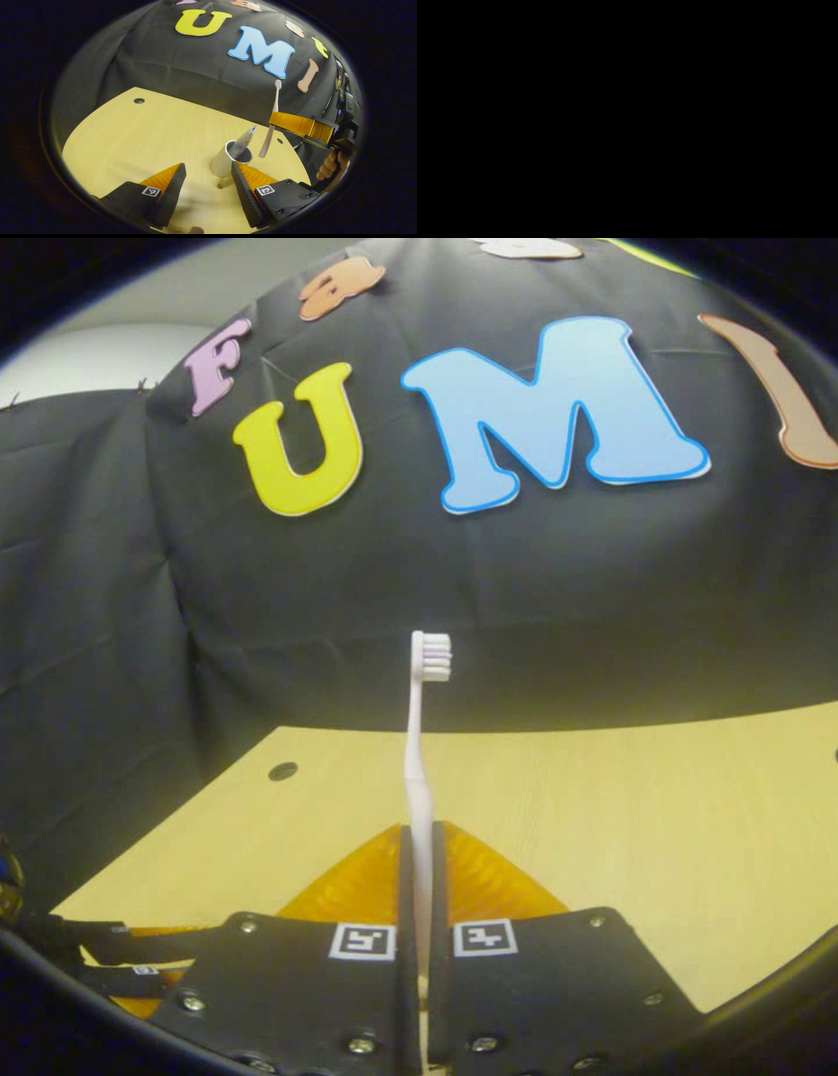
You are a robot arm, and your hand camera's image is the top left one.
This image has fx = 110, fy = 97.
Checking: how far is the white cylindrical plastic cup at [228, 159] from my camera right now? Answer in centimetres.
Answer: Looks like 22.6 centimetres.
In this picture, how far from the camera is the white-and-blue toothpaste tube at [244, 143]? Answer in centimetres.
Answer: That's 21.8 centimetres.
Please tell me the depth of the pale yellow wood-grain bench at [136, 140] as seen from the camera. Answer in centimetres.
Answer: It's roughly 27.5 centimetres from the lens.
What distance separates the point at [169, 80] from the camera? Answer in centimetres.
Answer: About 53.8 centimetres from the camera.
